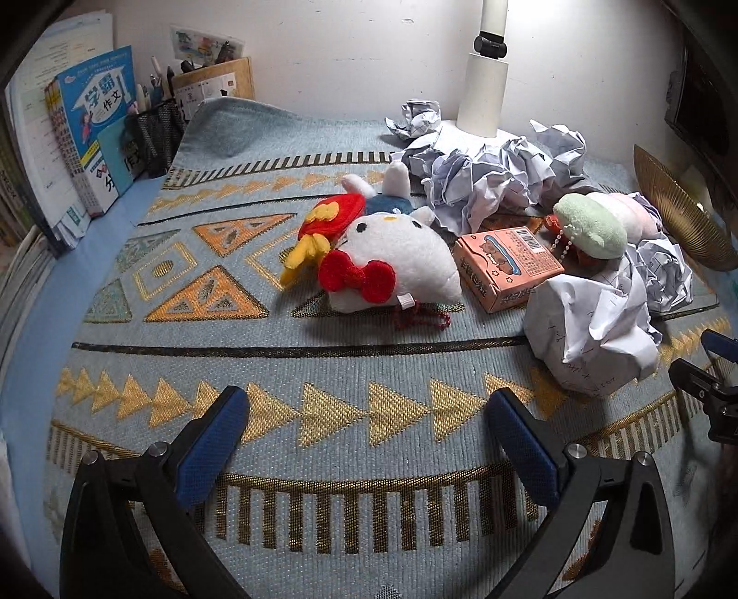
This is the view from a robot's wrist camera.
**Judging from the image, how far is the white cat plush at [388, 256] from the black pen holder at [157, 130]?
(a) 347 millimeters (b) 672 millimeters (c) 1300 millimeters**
a

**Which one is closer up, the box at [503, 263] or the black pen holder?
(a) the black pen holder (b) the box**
b

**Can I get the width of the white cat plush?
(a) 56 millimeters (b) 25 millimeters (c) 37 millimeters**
a

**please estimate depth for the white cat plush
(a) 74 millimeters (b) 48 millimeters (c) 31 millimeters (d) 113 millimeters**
d

